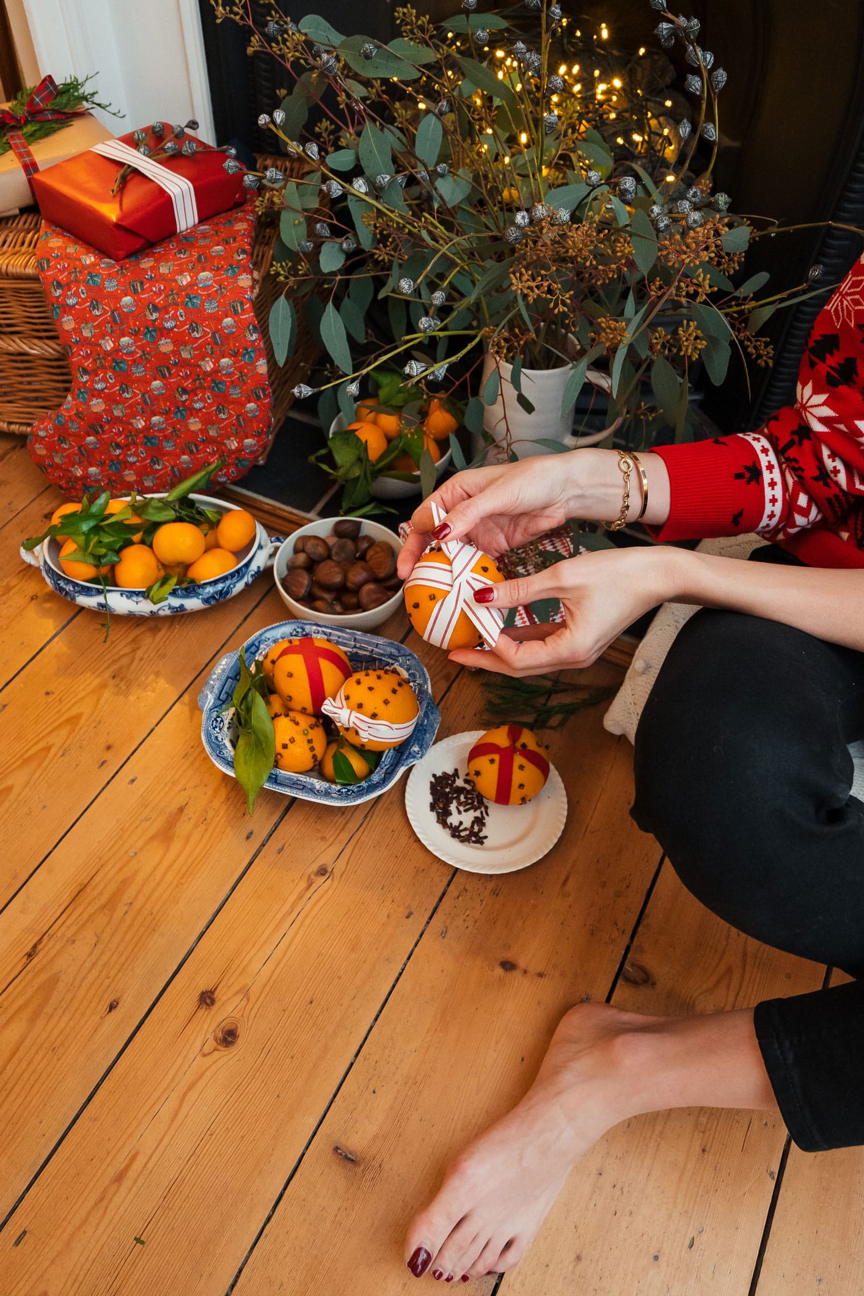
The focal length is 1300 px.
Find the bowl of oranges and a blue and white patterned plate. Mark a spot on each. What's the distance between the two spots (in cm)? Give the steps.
Bowl of oranges: pixel (150, 551), depth ≈ 143.7 cm
Blue and white patterned plate: pixel (176, 596), depth ≈ 142.4 cm
Difference across the image ≈ 6.0 cm
Depth difference = 143.7 - 142.4 = 1.3 cm
Total distance = sqrt(difference across the image^2 + depth difference^2) = sqrt(6.0^2 + 1.3^2) = 6.1 cm
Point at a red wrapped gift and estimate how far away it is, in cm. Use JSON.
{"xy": [140, 190], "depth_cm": 145.5}
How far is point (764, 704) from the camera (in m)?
1.028
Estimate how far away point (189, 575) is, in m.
1.448
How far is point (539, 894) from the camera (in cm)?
128.0
